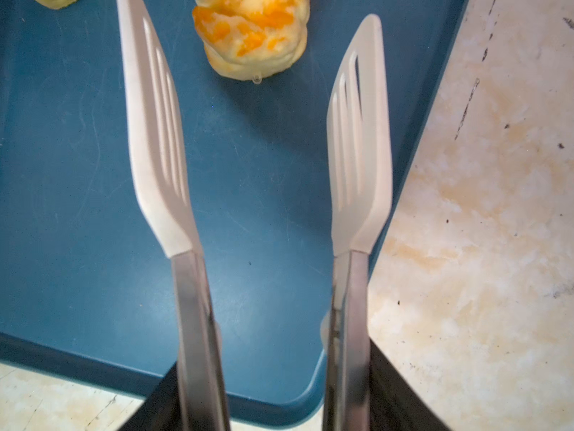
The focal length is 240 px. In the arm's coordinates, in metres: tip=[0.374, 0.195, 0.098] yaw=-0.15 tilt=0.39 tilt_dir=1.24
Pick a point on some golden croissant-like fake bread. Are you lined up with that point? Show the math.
Golden croissant-like fake bread: pixel (253, 33)
Going straight down, the gripper lands at: (267, 275)
Offset right in the image ≈ -0.008 m
Offset up in the image ≈ 0.124 m
Image right, in the arm's axes = (cos(yaw), sin(yaw)) = (cos(-0.15), sin(-0.15)) = (0.989, -0.149)
Image up, in the arm's axes = (-sin(yaw), cos(yaw)) = (0.149, 0.989)
Move = offset right · image right + offset up · image up = -0.008 · (0.989, -0.149) + 0.124 · (0.149, 0.989) = (0.011, 0.124) m
New position = tip + move = (0.374, 0.195) + (0.011, 0.124) = (0.385, 0.319) m
Length of the move = √(0.011² + 0.124²) = 0.124 m
Lined up (within 0.02 m)? 0.124 ≥ 0.02, so no
